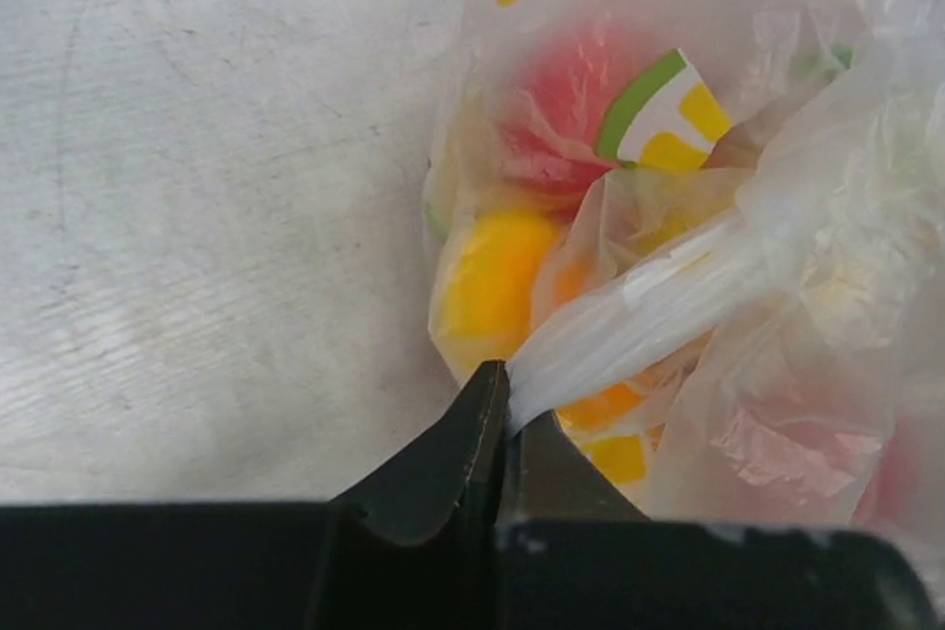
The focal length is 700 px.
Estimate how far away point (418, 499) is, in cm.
7.9
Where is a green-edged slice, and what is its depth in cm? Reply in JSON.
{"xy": [662, 110], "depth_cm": 17.9}
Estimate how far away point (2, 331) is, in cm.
23.7
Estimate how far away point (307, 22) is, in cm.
29.8
